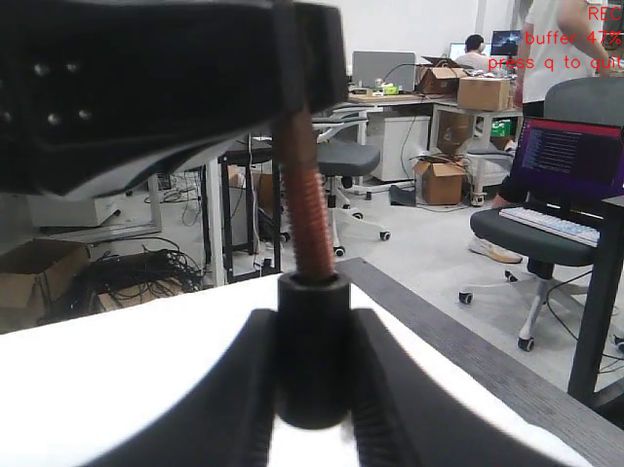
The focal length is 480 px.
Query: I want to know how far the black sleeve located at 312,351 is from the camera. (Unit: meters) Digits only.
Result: 0.11
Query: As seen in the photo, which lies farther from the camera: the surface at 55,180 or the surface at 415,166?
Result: surface at 415,166
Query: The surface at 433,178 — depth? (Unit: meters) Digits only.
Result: 3.29
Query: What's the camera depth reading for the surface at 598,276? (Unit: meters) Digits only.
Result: 1.22
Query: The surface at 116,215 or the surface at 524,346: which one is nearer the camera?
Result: surface at 524,346
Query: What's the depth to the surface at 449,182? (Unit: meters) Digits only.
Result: 3.29
